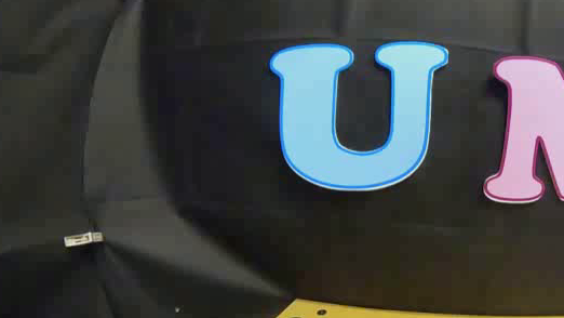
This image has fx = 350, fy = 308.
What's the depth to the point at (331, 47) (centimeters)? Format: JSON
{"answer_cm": 63.4}
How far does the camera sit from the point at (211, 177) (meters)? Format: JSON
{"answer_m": 0.788}
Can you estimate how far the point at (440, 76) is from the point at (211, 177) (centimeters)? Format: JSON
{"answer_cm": 53.5}
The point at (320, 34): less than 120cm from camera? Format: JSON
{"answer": true}
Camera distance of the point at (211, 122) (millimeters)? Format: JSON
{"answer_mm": 770}
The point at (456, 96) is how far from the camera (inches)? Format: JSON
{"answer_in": 21.6}
